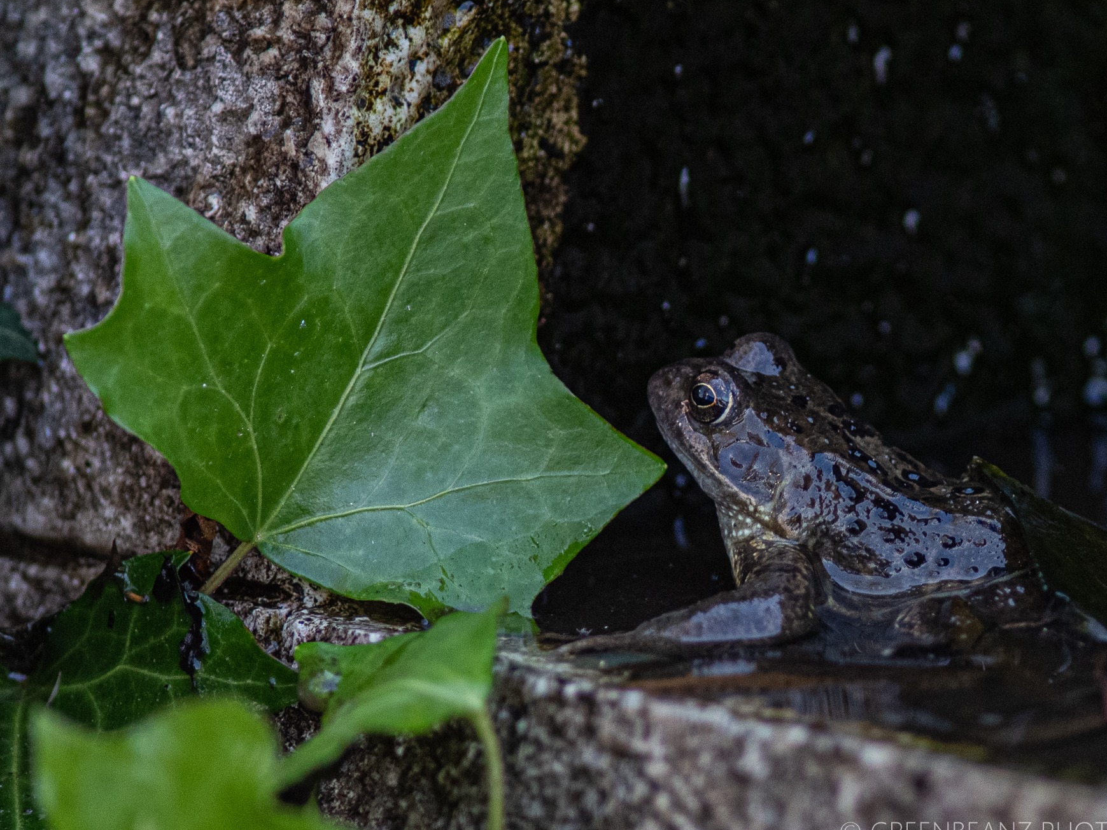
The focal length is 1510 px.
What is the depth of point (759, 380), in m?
0.24
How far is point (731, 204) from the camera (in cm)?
25.6
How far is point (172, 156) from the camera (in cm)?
22.6
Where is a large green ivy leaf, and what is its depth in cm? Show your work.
Pixel: (369, 373)
Edge pixels: (129, 222), (604, 520)
Size in pixels = sqrt((604 - 129)**2 + (520 - 222)**2) = 561 px
Actual size ~ 7.3 cm
Distance from the camera = focal length * actual size / size in pixels = 1510 * 7.3 / 561 = 19.6 cm
